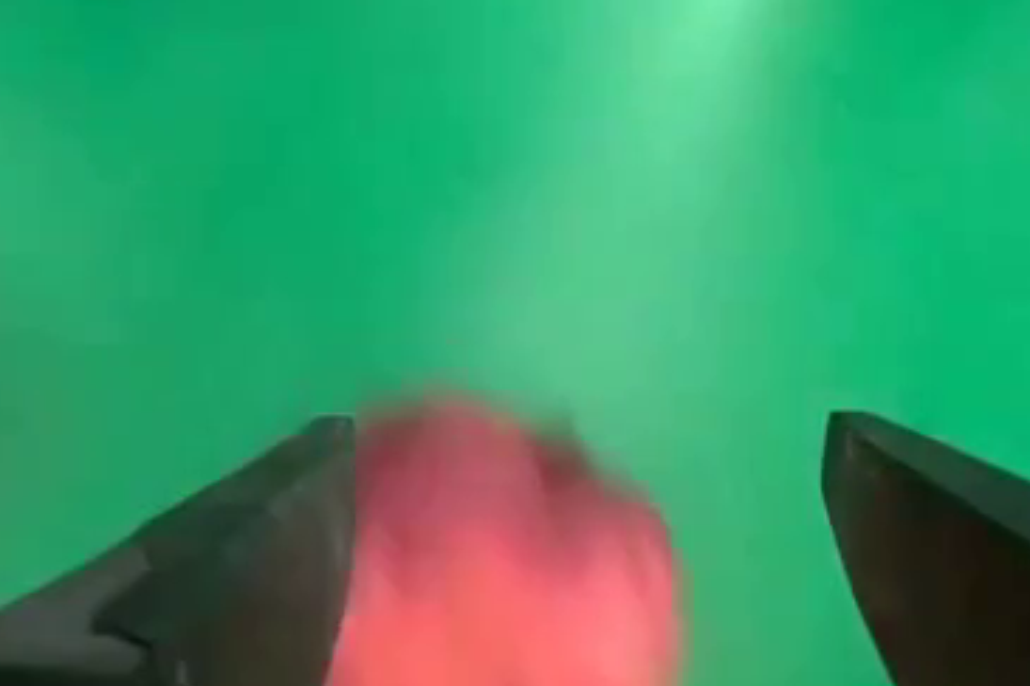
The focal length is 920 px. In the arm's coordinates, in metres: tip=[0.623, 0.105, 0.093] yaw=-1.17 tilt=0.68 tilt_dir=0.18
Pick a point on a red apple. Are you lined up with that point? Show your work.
Red apple: pixel (492, 633)
Going straight down, the gripper lands at: (536, 486)
Error right in the picture ≈ -0.007 m
Error up in the picture ≈ -0.020 m
Picture right, in the arm's axes = (cos(yaw), sin(yaw)) = (cos(-1.17), sin(-1.17)) = (0.390, -0.921)
Picture up, in the arm's axes = (-sin(yaw), cos(yaw)) = (0.921, 0.390)
Move = error right × picture right + error up × picture up = -0.007 × (0.390, -0.921) + (-0.020) × (0.921, 0.390) = (-0.021, -0.001) m
Goal = tip + move = (0.623, 0.105) + (-0.021, -0.001) = (0.602, 0.104) m
Distance to move = √((-0.021)² + (-0.001)²) = 0.021 m
Lined up (within 0.02 m)? 0.021 ≥ 0.02, so no
